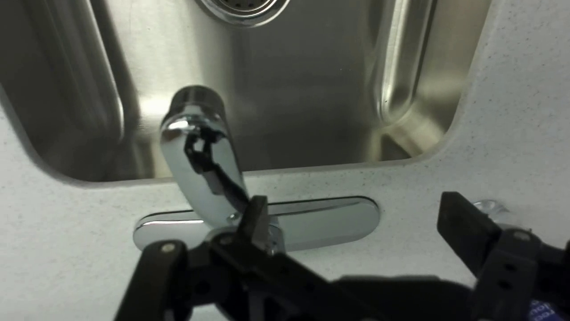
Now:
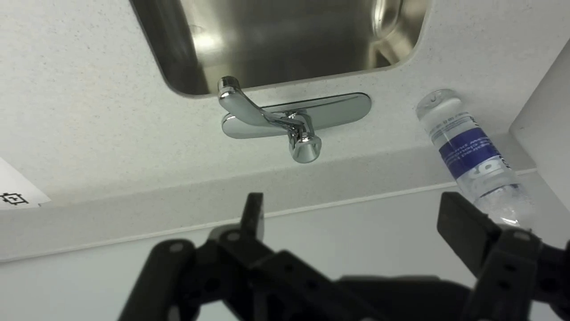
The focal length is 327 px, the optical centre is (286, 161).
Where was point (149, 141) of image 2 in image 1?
[6, 255]
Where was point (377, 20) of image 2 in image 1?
[383, 101]
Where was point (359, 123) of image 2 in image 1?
[360, 243]
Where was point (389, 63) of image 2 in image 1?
[408, 155]
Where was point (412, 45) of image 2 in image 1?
[442, 130]
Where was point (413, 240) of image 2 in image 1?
out of view
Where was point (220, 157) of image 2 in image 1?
hidden
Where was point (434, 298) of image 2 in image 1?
on the gripper
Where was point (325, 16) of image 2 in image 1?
[312, 91]
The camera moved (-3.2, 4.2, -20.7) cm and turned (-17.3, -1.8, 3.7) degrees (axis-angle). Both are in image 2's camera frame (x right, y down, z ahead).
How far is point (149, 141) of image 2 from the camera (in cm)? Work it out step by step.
Same point in image 1: (6, 255)
Lens distortion: small
Without the rotation = (6, 255) rotated by (17.3, 1.8, -3.7) degrees = (38, 169)
Disparity in x = 38 − 149 = -111 px
Pixels from centre = 38 − 286 = -248 px
Depth = (focal length × move right − pixels from centre × move ahead) / disparity = (327 × (-3.2) − (-248) × (-20.7)) / (-111) = (-1046.4 − 5133.6) / (-111) = -6180 / (-111) = 55.7 cm
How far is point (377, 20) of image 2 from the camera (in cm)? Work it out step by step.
Same point in image 1: (383, 101)
Lens distortion: small
Without the rotation = (383, 101) rotated by (17.3, 1.8, -3.7) degrees = (398, -20)
Disparity in y = -20 − 20 = -40 px
Pixels from centre = -20 − 161 = -181 px
Depth = (focal length × move down − pixels from centre × move ahead) / disparity = (327 × 4.2 − (-181) × (-20.7)) / (-40) = (1373.4 − 3746.7) / (-40) = -2373.3 / (-40) = 59.3 cm
